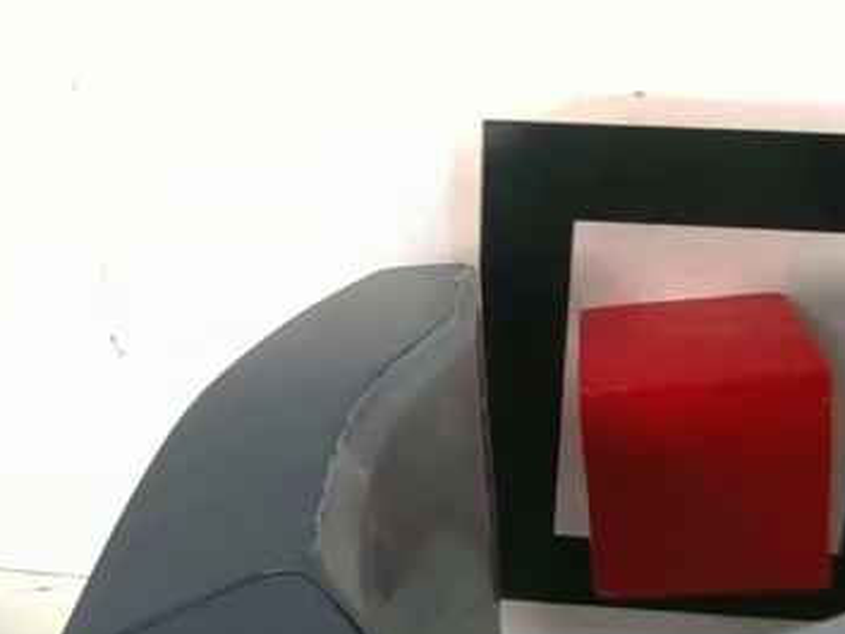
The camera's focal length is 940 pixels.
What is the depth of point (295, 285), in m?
0.188
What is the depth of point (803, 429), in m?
0.150
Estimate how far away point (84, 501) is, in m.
0.213
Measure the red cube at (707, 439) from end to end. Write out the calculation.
Actual size ≈ 5.4 cm
Endpoints: (702, 299), (714, 593)
Apparent size = √((714 − 702)² + (593 − 299)²) = 294 px
